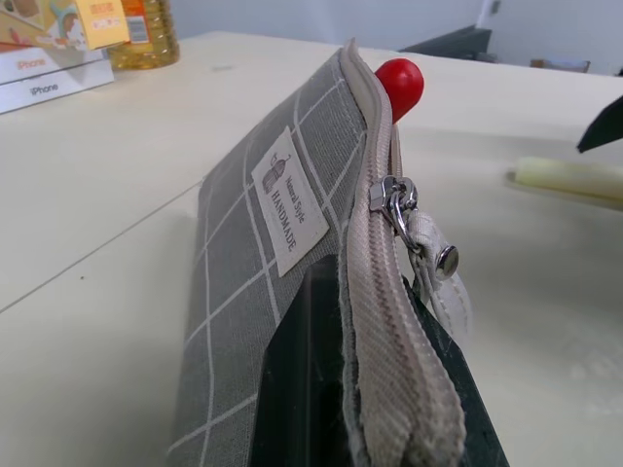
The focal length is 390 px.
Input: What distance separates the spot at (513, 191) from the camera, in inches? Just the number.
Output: 11.0
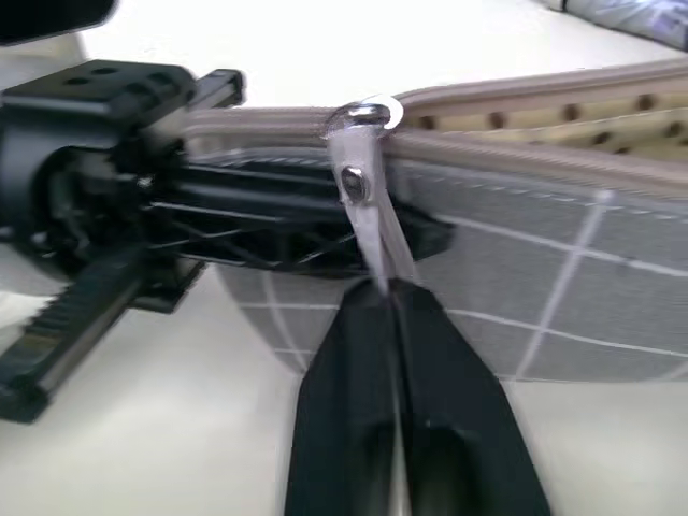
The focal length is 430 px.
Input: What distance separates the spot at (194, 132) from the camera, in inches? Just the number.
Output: 3.7
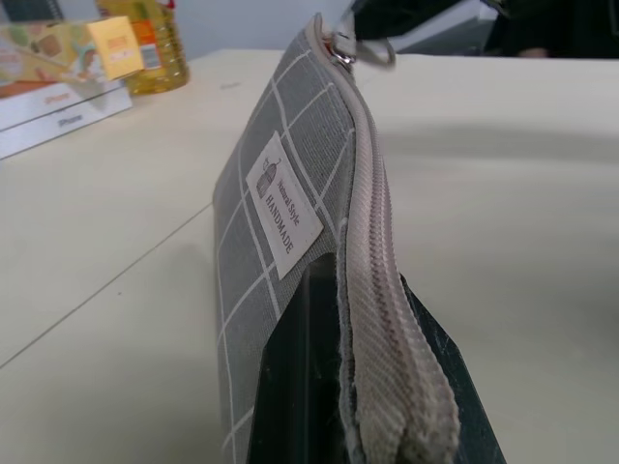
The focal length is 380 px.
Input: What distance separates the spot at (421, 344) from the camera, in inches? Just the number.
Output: 2.4
